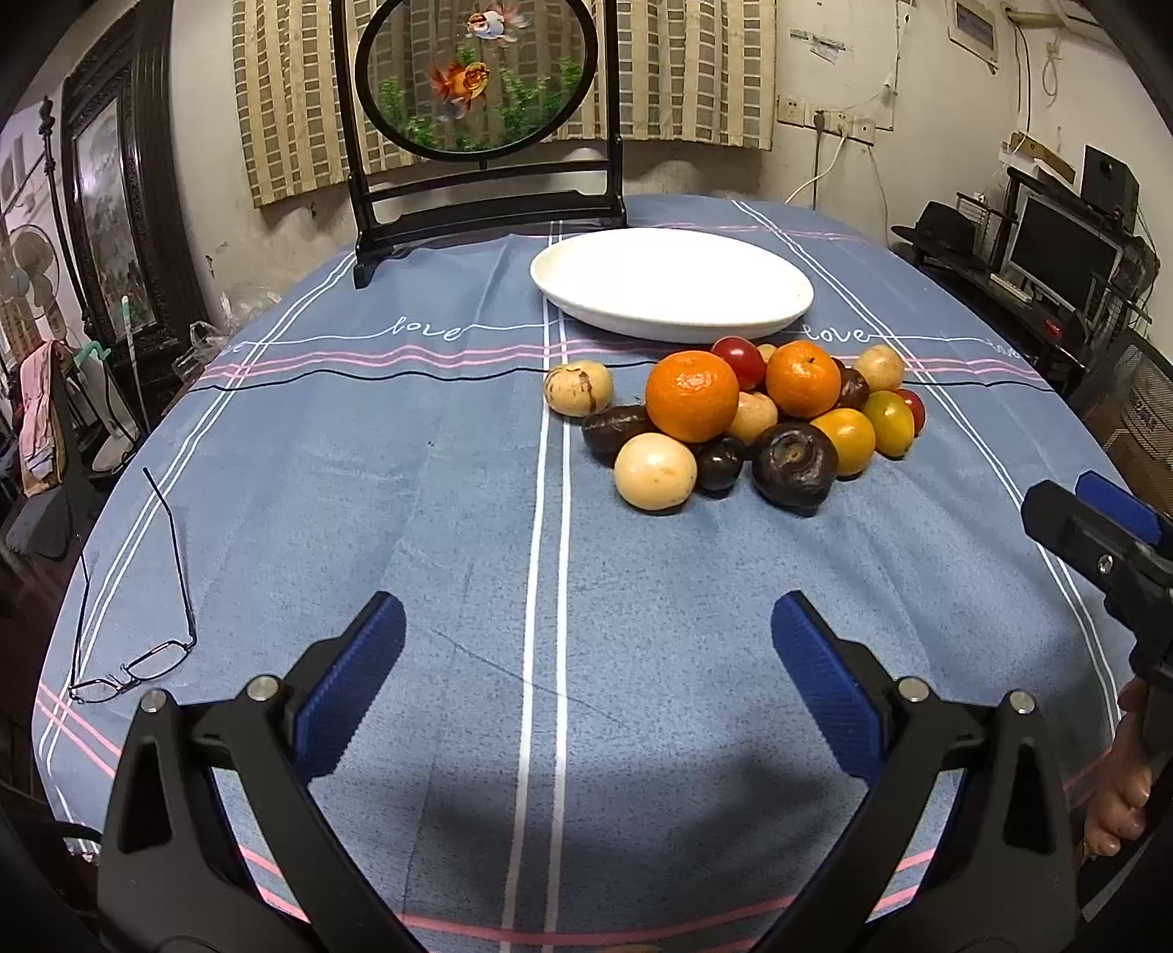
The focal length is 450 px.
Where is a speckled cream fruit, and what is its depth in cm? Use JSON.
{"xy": [653, 465], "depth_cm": 20.7}
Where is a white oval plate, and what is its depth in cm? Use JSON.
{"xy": [678, 286], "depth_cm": 40.7}
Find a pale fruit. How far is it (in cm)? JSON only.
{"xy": [881, 365], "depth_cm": 25.3}
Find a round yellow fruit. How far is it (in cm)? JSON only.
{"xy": [852, 435], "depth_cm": 21.6}
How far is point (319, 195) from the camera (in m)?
0.985
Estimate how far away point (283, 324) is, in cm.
40.4
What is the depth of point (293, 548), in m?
0.204
